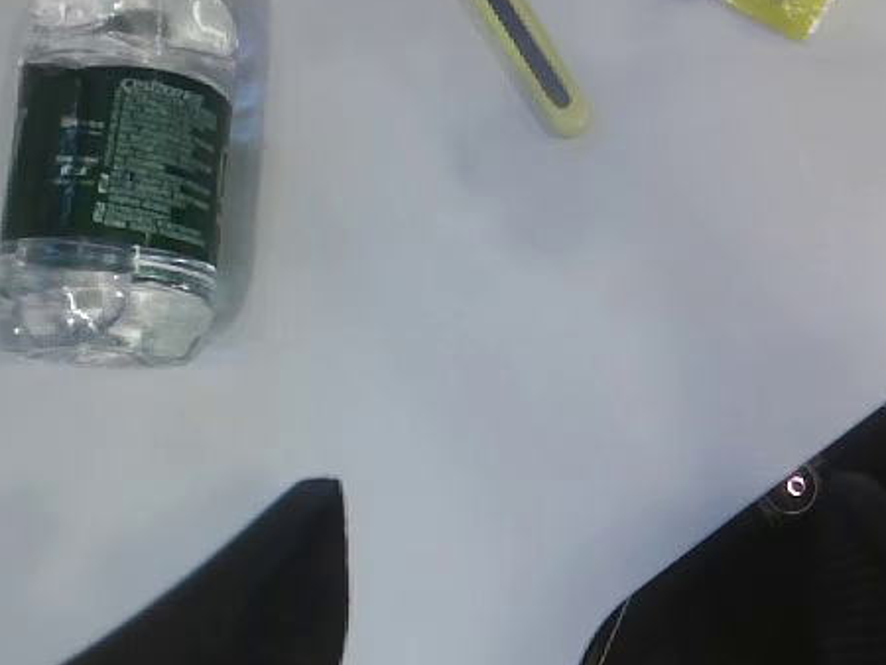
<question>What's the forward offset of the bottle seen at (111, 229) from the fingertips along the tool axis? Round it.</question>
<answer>16 cm forward.</answer>
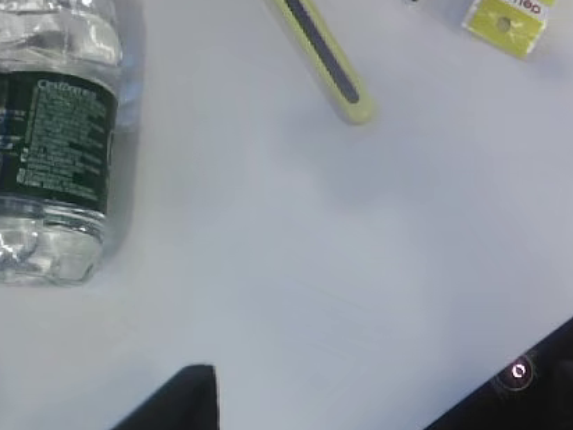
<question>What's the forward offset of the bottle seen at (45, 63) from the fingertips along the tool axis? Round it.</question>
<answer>18 cm forward.</answer>
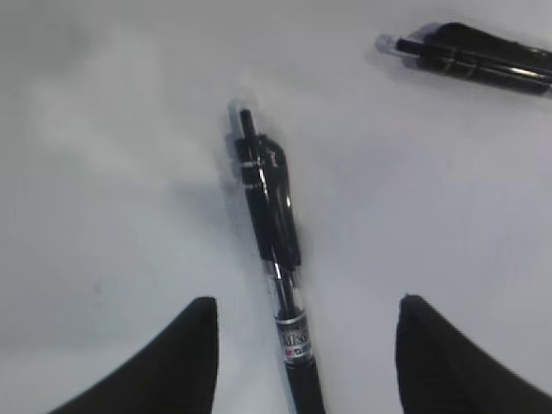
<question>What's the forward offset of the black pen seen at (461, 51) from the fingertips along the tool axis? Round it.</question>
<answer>5 cm forward.</answer>
